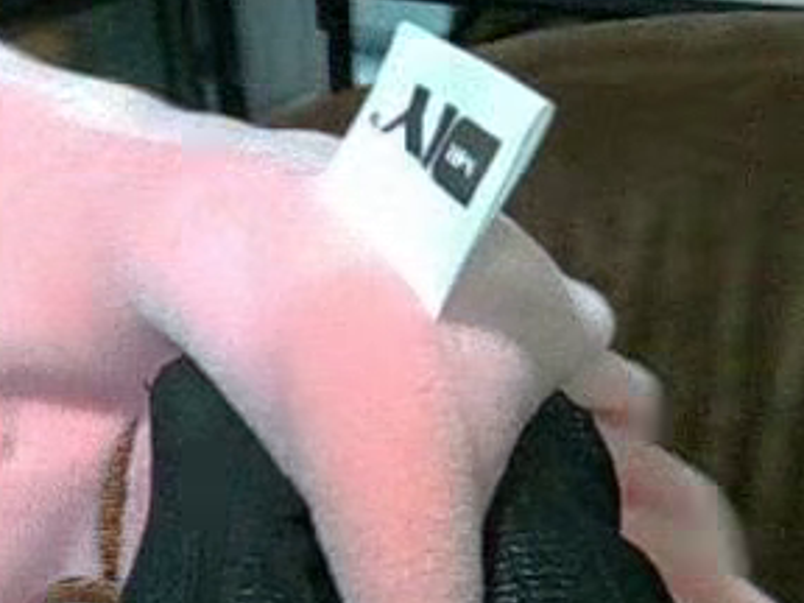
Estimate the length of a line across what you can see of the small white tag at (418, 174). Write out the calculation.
True span ≈ 1.3 cm
Edge pixels: (376, 249), (483, 62)
Span in the image = sqrt((483 - 376)^2 + (249 - 62)^2) = 215 px
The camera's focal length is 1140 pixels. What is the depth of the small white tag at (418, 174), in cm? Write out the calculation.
Depth = focal length * true span / span in the image = 1140 * 1.3 / 215 = 6.9 cm
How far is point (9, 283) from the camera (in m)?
0.118
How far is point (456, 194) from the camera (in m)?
0.069
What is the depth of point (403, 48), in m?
0.078
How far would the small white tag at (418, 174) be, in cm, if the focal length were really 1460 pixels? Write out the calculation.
Depth = focal length * true span / span in the image = 1460 * 1.3 / 215 = 8.8 cm
